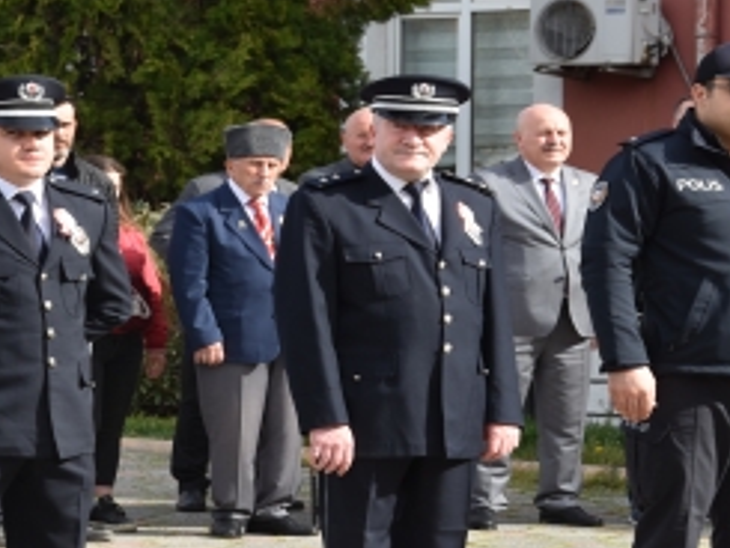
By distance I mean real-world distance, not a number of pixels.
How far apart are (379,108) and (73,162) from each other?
14.6 feet

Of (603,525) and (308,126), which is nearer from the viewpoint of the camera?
(603,525)

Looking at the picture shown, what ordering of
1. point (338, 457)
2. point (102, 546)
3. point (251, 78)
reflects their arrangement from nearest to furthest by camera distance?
point (338, 457) → point (102, 546) → point (251, 78)

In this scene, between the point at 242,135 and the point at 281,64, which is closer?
the point at 242,135

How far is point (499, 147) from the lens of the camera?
731 inches

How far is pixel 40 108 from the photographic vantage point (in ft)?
25.8

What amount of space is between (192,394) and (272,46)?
13.4 feet

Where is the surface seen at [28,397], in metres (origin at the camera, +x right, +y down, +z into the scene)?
(-0.89, 0.33, 7.78)

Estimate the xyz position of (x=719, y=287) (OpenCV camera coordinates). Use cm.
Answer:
(98, 4, 821)

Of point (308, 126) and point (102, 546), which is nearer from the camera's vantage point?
point (102, 546)

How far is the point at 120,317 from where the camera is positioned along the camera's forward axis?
27.0 feet

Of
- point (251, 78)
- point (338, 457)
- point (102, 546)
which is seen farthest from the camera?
point (251, 78)

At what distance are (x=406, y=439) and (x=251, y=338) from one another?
14.8 ft

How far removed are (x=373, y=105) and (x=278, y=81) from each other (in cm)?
835

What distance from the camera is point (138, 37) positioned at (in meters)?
16.5

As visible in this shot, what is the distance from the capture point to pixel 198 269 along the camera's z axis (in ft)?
40.8

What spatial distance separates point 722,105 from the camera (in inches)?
326

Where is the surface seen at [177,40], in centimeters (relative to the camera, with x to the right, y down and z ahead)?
(-106, -132, 1653)

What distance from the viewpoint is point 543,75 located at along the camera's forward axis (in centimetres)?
1809

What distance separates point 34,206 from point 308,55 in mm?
8923

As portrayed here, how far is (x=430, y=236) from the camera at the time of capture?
8.18 meters

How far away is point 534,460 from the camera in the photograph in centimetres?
1484

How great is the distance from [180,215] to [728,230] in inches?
180
